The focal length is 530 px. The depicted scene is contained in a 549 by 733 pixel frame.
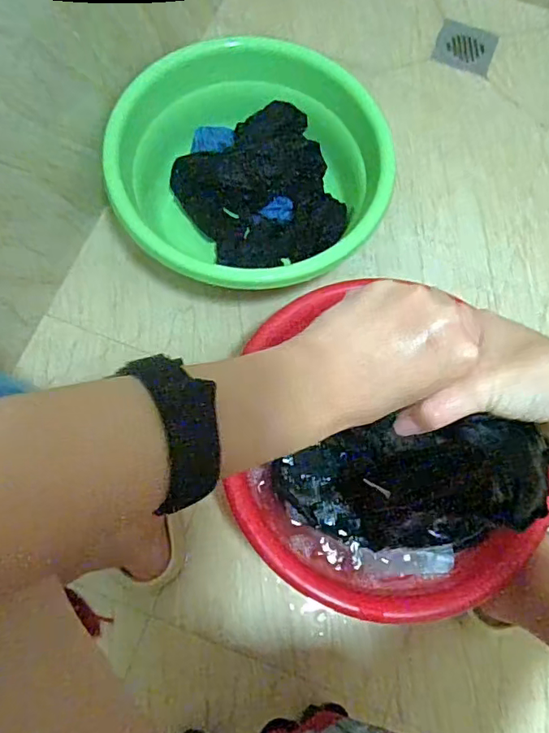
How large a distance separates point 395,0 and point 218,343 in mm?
630

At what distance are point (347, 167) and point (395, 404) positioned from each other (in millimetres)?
559

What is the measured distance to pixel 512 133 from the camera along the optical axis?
84.1cm

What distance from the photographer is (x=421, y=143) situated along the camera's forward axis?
0.814m

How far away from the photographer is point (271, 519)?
22.90 inches

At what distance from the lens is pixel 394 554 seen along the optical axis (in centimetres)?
57.7

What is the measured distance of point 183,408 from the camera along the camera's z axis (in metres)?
0.210

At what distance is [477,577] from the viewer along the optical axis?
56.4cm

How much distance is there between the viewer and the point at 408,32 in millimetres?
864

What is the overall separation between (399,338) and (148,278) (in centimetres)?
53.6

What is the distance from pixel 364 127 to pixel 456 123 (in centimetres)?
22.8

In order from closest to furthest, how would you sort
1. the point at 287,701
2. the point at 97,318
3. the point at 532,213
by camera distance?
the point at 287,701, the point at 97,318, the point at 532,213

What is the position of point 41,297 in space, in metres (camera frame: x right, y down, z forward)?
(-0.305, -0.091, 0.695)

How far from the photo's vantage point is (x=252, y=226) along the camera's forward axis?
757 millimetres

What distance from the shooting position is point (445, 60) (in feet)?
2.872

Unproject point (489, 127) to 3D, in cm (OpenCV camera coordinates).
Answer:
(34.1, -38.0, 84.2)

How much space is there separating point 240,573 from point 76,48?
62.5 centimetres

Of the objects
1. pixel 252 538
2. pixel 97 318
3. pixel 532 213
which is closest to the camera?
pixel 252 538

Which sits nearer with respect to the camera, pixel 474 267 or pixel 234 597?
pixel 234 597

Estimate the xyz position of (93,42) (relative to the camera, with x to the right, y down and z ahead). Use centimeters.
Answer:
(-20.3, -36.4, 59.6)

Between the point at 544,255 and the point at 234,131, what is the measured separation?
489 mm

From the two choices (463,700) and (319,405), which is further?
(463,700)
